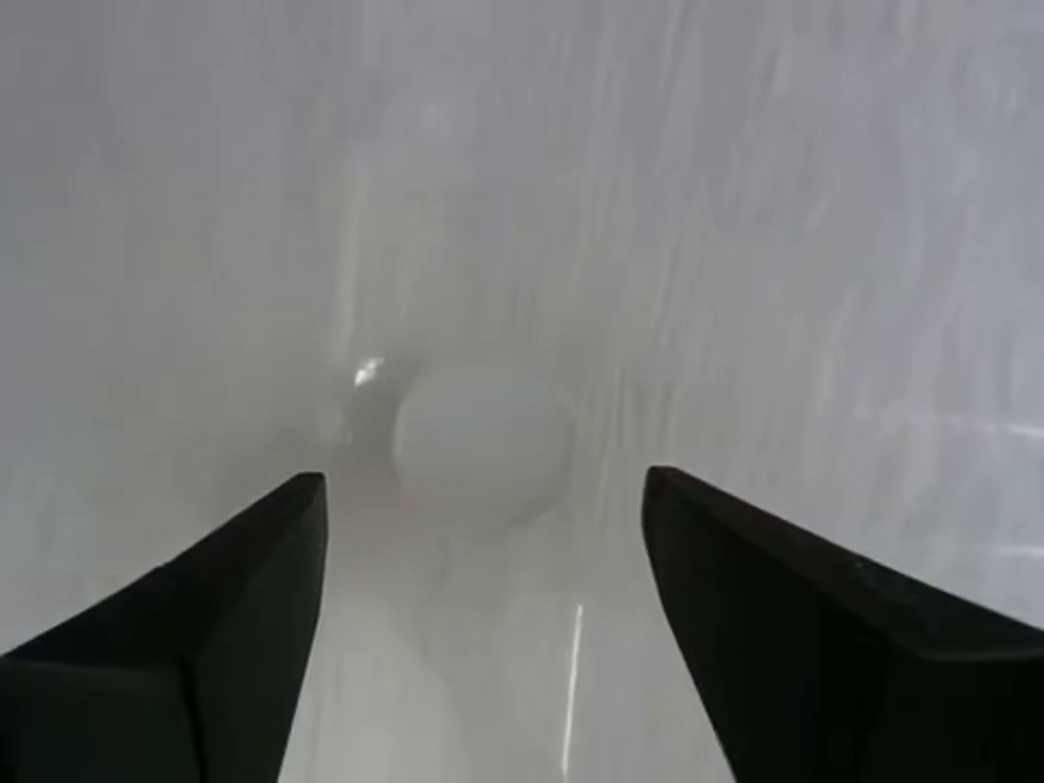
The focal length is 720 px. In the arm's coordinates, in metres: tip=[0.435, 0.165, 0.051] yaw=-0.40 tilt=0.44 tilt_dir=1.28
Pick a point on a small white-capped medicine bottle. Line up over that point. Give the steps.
Small white-capped medicine bottle: at (481, 444)
Spot straight below the gripper: (491, 494)
Gap right in the picture ≈ -0.002 m
Gap up in the picture ≈ 0.009 m
Picture right, in the arm's axes = (cos(yaw), sin(yaw)) = (cos(-0.40), sin(-0.40)) = (0.921, -0.389)
Picture up, in the arm's axes = (-sin(yaw), cos(yaw)) = (0.389, 0.921)
Move = gap right * picture right + gap up * picture up = -0.002 * (0.921, -0.389) + 0.009 * (0.389, 0.921) = (0.002, 0.009) m
Goal = tip + move = (0.435, 0.165) + (0.002, 0.009) = (0.437, 0.174) m
Distance to move = sqrt(0.002^2 + 0.009^2) = 0.009 m
Already lined up (within 0.02 m)? 0.009 < 0.02, so yes
